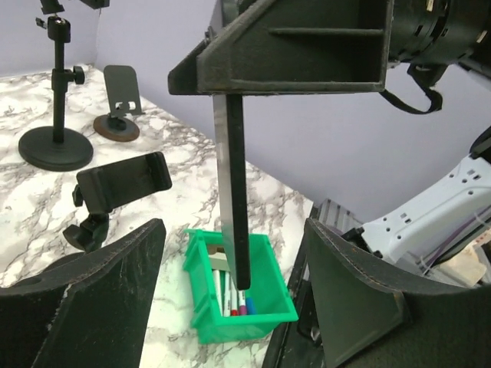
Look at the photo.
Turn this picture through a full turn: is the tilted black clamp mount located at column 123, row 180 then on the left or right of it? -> Left.
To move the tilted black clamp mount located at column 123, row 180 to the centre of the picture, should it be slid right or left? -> Right.
